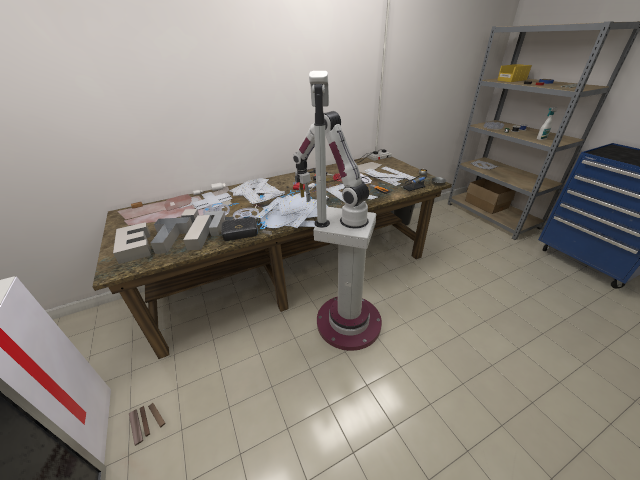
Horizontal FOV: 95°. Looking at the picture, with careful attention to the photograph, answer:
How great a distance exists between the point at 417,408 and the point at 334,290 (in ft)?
3.465

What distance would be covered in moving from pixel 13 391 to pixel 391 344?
6.187ft

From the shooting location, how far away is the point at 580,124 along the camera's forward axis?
261.2cm

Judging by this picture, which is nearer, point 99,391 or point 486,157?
point 99,391

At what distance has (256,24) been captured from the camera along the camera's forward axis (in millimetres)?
1930

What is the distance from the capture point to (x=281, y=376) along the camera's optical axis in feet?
6.094

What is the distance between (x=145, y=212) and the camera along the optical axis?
2.058 meters

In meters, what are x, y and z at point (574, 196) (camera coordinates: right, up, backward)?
(2.106, 0.360, -2.412)

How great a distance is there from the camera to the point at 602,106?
8.031ft

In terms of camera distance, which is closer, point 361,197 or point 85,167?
point 361,197

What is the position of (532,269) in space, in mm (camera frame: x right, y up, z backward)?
(1913, -266, -2623)

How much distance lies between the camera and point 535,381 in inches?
70.43

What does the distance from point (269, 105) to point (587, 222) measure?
8.936ft

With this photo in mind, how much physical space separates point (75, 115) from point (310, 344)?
6.769ft

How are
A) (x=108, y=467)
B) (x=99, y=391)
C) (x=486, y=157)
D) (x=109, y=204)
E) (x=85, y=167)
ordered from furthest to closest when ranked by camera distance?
(x=486, y=157)
(x=109, y=204)
(x=85, y=167)
(x=99, y=391)
(x=108, y=467)

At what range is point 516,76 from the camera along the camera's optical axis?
106.08 inches

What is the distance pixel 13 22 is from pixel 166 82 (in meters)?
0.695

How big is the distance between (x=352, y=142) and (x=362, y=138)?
112mm

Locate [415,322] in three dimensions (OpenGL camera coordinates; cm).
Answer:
(71.3, -61.6, -217.7)

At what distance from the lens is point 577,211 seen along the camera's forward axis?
2.393 m

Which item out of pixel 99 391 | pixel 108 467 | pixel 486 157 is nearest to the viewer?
pixel 108 467

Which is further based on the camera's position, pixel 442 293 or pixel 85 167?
pixel 442 293

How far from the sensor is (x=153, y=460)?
1504 millimetres
